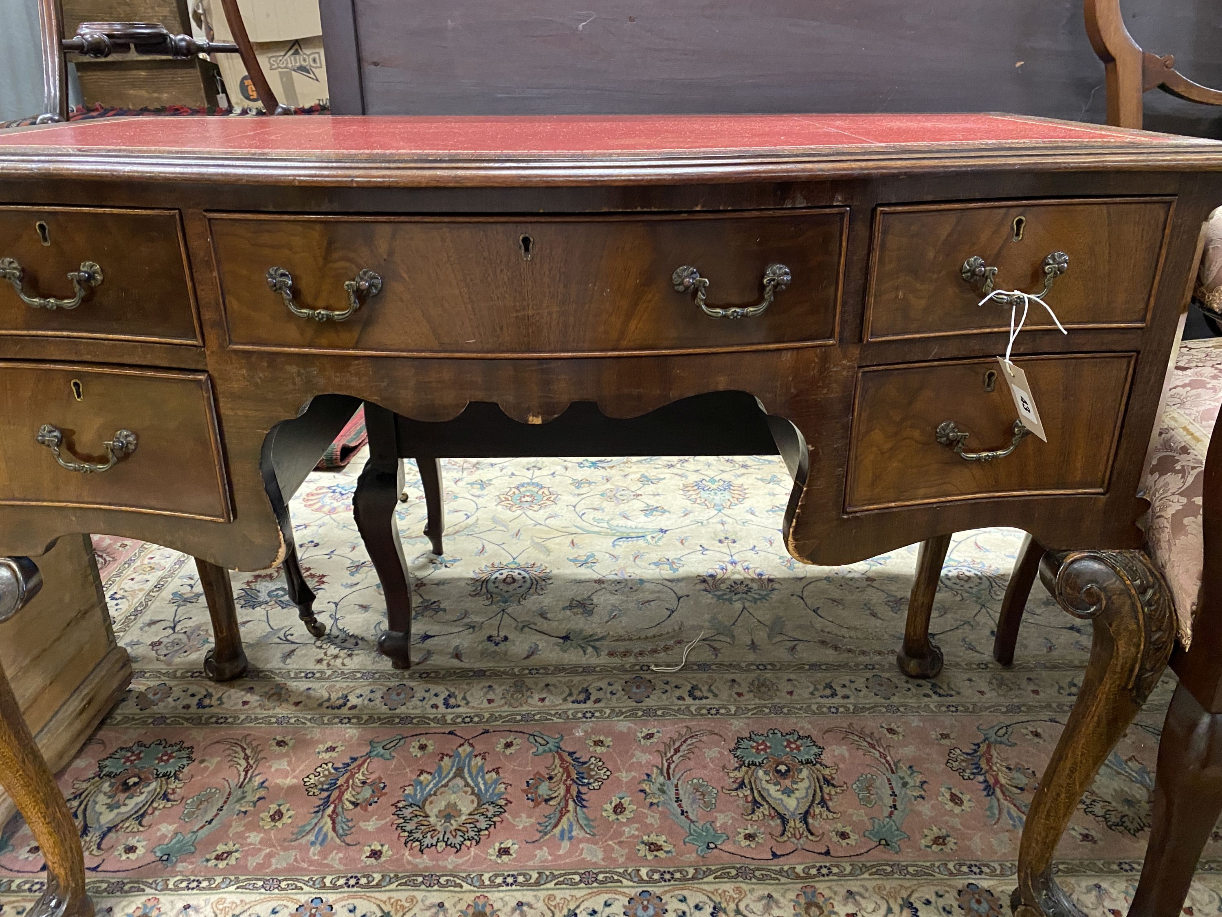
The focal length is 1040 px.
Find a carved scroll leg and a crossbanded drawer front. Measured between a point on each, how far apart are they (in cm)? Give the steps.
Carved scroll leg: pixel (386, 532), depth ~ 140.2 cm
Crossbanded drawer front: pixel (532, 281), depth ~ 82.3 cm
Difference across the image ~ 33.9 cm
Depth difference = 140.2 - 82.3 = 57.9 cm
Total distance = sqrt(difference across the image**2 + depth difference**2) = sqrt(33.9**2 + 57.9**2) = 67.1 cm
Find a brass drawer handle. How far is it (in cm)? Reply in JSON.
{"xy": [702, 290], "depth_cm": 82.3}
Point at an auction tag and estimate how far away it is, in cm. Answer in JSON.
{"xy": [1023, 397], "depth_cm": 87.0}
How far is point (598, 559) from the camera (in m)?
1.83
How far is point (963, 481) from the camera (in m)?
0.94
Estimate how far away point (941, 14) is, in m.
1.41
